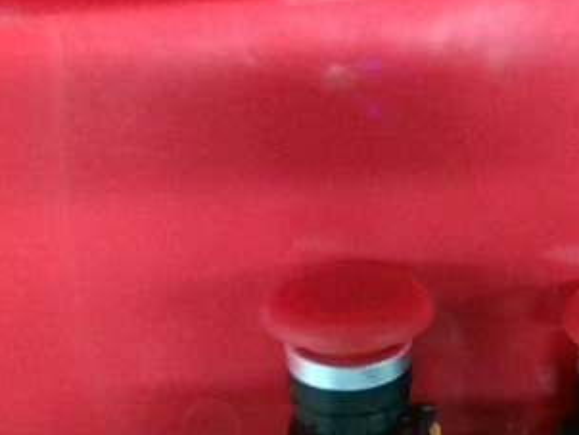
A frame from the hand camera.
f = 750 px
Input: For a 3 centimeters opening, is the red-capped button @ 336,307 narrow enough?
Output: No.
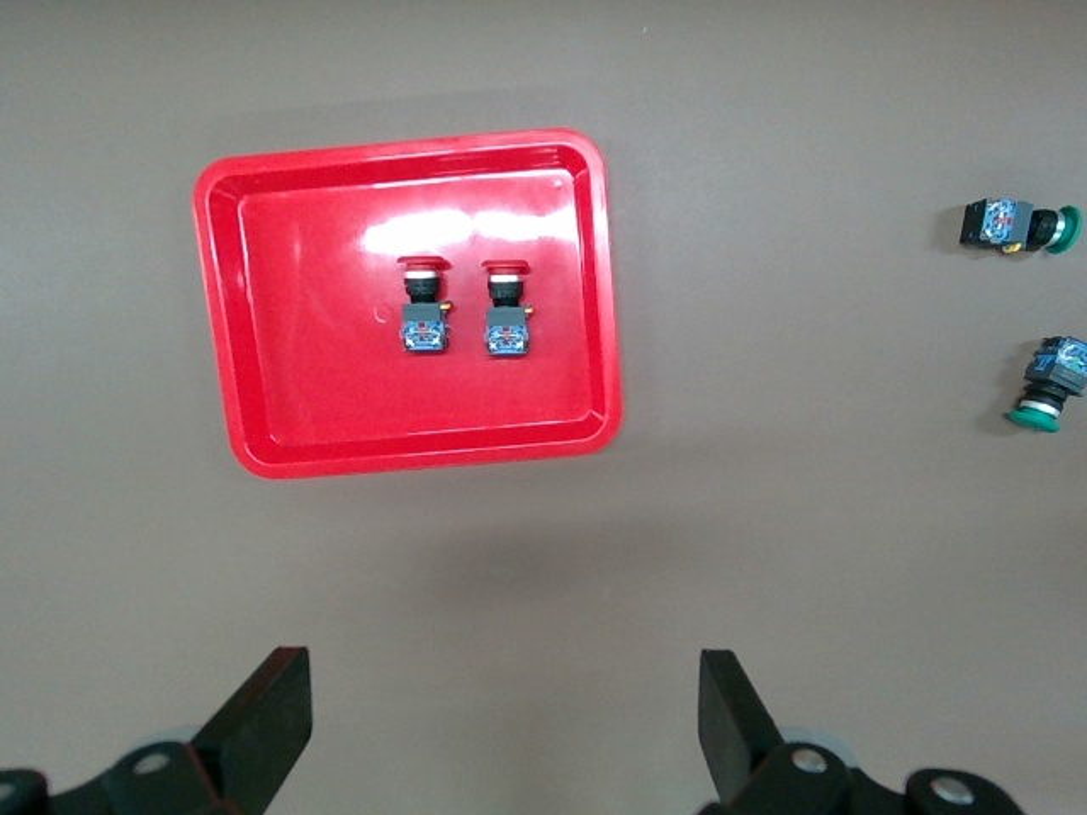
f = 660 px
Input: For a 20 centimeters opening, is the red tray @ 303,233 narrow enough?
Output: No.
